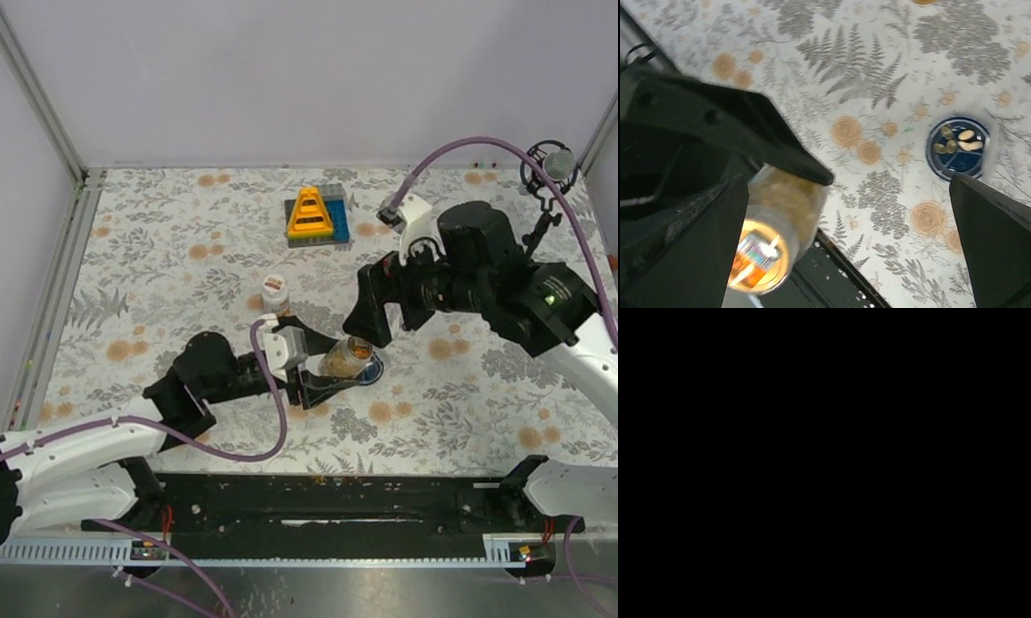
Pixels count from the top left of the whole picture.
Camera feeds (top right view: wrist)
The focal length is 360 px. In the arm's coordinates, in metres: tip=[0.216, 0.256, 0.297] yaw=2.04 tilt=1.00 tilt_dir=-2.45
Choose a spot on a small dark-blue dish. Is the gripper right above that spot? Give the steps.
Small dark-blue dish: pixel (956, 149)
Where the gripper would land: (930, 171)
Offset right in the image ≈ 0.030 m
Offset up in the image ≈ 0.025 m
Image right, in the arm's axes = (cos(yaw), sin(yaw)) = (cos(2.04), sin(2.04)) = (-0.452, 0.892)
Image up, in the arm's axes = (-sin(yaw), cos(yaw)) = (-0.892, -0.452)
Move = offset right * image right + offset up * image up = 0.030 * (-0.452, 0.892) + 0.025 * (-0.892, -0.452) = (-0.036, 0.015) m
New position = tip + move = (0.216, 0.256) + (-0.036, 0.015) = (0.180, 0.271) m
Length of the move = sqrt((-0.036)^2 + 0.015^2) = 0.039 m
Lined up (within 0.02 m)? 0.039 >= 0.02, so no
